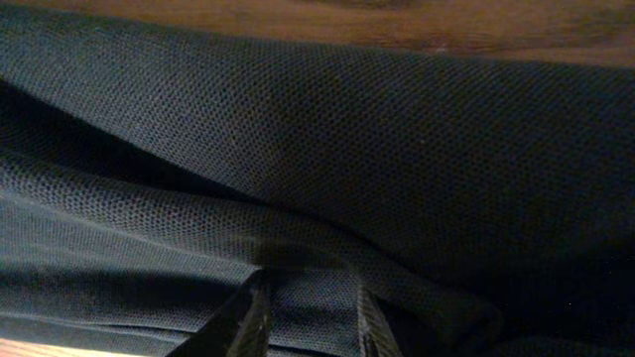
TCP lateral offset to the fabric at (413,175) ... right 0.8 inches
